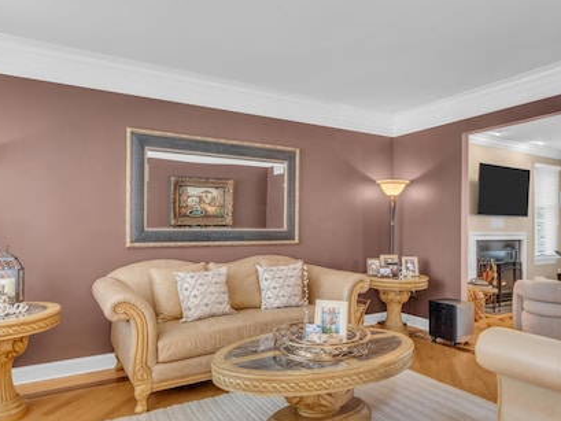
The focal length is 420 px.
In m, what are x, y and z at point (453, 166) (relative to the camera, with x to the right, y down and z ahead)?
(1.98, -0.50, 4.77)

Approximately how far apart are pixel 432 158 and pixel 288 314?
2.71 m

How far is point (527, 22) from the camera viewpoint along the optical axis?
2.95 meters

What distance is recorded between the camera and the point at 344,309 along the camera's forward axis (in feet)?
8.49

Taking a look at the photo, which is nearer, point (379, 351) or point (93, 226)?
point (379, 351)

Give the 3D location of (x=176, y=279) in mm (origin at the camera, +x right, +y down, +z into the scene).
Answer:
(-871, 578, 3520)

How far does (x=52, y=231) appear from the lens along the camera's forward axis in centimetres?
349

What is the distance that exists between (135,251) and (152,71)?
1.65 metres

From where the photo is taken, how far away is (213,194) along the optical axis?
425 centimetres

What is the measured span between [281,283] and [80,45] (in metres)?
2.62

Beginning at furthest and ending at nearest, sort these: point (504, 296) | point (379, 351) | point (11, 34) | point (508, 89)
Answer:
point (504, 296) → point (508, 89) → point (11, 34) → point (379, 351)

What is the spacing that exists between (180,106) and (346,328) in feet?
8.80

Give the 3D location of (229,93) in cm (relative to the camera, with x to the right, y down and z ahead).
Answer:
(-51, -118, 432)

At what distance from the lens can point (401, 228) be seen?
17.7 feet

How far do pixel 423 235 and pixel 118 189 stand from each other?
3496 millimetres

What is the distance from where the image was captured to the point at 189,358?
3.05m

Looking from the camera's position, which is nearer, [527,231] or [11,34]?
[11,34]

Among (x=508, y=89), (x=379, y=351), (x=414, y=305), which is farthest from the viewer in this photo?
(x=414, y=305)

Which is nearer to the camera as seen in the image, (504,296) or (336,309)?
(336,309)

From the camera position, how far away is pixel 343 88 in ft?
14.4

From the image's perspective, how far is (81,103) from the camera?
144 inches

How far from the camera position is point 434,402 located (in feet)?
9.65

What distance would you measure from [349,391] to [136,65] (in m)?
3.21
